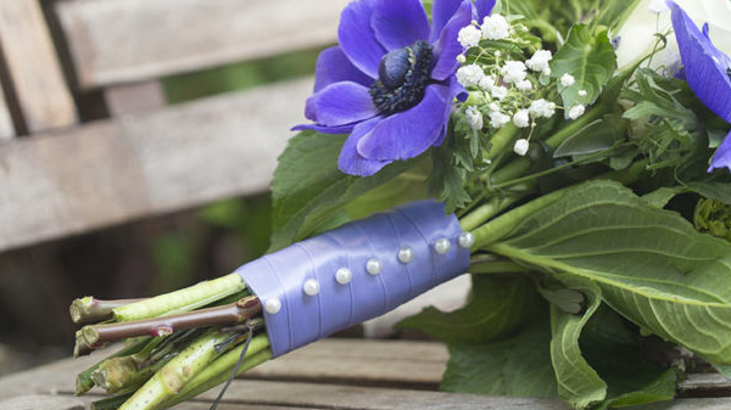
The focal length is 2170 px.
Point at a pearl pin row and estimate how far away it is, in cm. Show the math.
Location: (372, 269)
Endpoints: (264, 303), (472, 234)
Span in the image = √((472 - 264)² + (303 - 234)²) = 219 px
Actual span ≈ 8.5 cm
Distance = focal length · actual span / span in the image = 2170 · 8.5 / 219 = 84.2 cm
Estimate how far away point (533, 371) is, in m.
0.87
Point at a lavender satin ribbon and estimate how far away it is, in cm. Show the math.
Location: (356, 273)
Endpoints: (266, 307), (461, 230)
Span in the image = √((461 - 266)² + (307 - 230)²) = 210 px
Actual span ≈ 8.2 cm
Distance = focal length · actual span / span in the image = 2170 · 8.2 / 210 = 84.7 cm
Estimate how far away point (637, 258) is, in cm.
83.7
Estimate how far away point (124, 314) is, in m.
0.81
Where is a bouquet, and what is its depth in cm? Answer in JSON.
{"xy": [533, 183], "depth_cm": 87.0}
